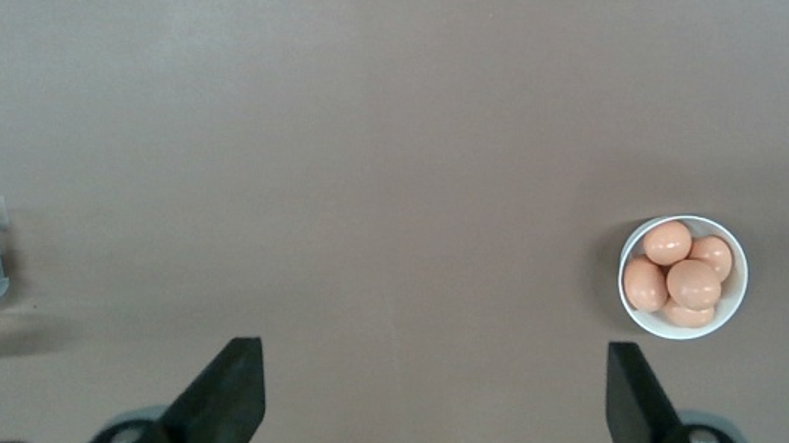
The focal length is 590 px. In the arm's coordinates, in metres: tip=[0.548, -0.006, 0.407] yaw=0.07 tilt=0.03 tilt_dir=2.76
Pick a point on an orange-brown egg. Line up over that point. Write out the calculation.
Orange-brown egg: at (668, 241)
Spot straight below the gripper: (474, 159)
Gap right in the picture ≈ 0.175 m
Gap up in the picture ≈ -0.069 m
Picture right, in the arm's axes = (cos(yaw), sin(yaw)) = (cos(0.07), sin(0.07)) = (0.998, 0.070)
Picture up, in the arm's axes = (-sin(yaw), cos(yaw)) = (-0.070, 0.998)
Move = gap right × picture right + gap up × picture up = 0.175 × (0.998, 0.070) + (-0.069) × (-0.070, 0.998) = (0.179, -0.057) m
Target = tip + move = (0.548, -0.006) + (0.179, -0.057) = (0.727, -0.063) m
Length of the move = √(0.179² + (-0.057)²) = 0.188 m
Lined up before moving (within 0.02 m)? 0.188 ≥ 0.02, so no
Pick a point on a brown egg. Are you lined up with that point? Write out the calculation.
Brown egg: at (645, 289)
Spot straight below the gripper: (474, 159)
Gap right in the picture ≈ 0.154 m
Gap up in the picture ≈ -0.113 m
Picture right, in the arm's axes = (cos(yaw), sin(yaw)) = (cos(0.07), sin(0.07)) = (0.998, 0.070)
Picture up, in the arm's axes = (-sin(yaw), cos(yaw)) = (-0.070, 0.998)
Move = gap right × picture right + gap up × picture up = 0.154 × (0.998, 0.070) + (-0.113) × (-0.070, 0.998) = (0.162, -0.102) m
Target = tip + move = (0.548, -0.006) + (0.162, -0.102) = (0.710, -0.108) m
Length of the move = √(0.162² + (-0.102)²) = 0.191 m
Lined up (within 0.02 m)? 0.191 ≥ 0.02, so no
